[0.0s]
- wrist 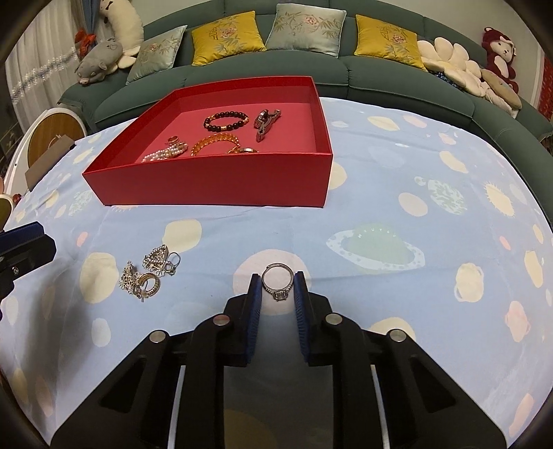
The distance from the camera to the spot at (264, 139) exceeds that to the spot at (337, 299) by 117 mm.
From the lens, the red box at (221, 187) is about 153 mm away.
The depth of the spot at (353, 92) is 694 mm.
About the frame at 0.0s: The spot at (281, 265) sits 134 mm from the camera.
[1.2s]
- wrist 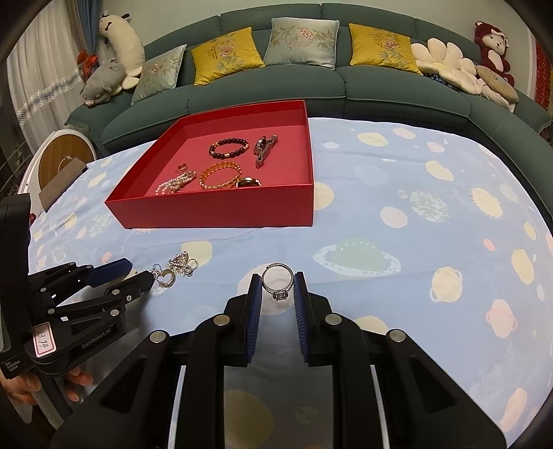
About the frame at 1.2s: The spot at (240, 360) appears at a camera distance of 64 mm.
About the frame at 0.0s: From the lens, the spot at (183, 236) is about 152 mm away.
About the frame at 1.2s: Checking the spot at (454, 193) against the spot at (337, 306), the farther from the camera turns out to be the spot at (454, 193).
